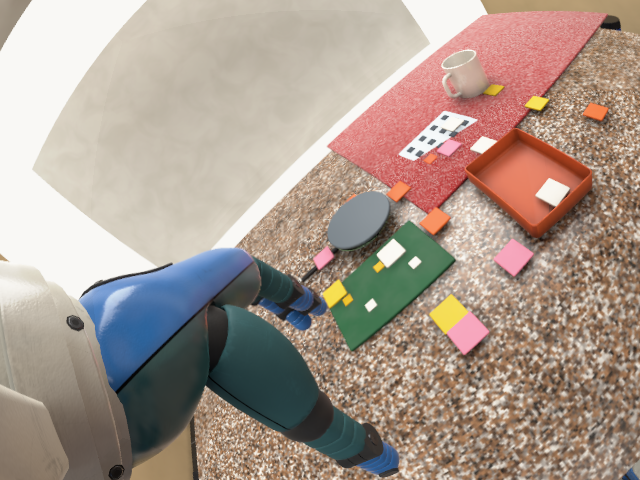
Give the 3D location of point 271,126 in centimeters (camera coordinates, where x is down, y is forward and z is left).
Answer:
(-131.6, 319.1, 56.2)

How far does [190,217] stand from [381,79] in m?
2.966

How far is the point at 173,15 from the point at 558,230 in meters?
3.600

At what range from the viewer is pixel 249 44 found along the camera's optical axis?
2.645 meters

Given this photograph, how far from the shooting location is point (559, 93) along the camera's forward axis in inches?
16.56

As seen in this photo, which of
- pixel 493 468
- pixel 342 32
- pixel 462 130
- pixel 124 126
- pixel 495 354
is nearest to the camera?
pixel 493 468

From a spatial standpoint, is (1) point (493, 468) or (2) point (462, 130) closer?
(1) point (493, 468)

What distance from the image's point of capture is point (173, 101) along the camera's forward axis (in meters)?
2.700

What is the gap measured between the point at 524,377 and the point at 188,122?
3.456 meters

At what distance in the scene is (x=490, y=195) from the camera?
1.364ft

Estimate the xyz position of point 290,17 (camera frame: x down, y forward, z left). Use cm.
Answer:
(-248.5, 260.1, 32.9)

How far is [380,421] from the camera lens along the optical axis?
342 millimetres

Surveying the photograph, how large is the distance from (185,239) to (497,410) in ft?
12.519

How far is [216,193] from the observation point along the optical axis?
132.98 inches

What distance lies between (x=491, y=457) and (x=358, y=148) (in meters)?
0.793

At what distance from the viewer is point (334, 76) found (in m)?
3.093

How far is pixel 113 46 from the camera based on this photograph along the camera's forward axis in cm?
213.5

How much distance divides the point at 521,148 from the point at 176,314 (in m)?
0.577

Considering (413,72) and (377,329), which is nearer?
(377,329)

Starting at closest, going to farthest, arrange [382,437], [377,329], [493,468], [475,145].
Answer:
[493,468] → [382,437] → [377,329] → [475,145]

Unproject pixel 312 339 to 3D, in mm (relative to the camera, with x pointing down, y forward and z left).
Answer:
(184, 521, 14)

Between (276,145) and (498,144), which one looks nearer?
(498,144)

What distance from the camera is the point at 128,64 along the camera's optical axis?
2.309 m
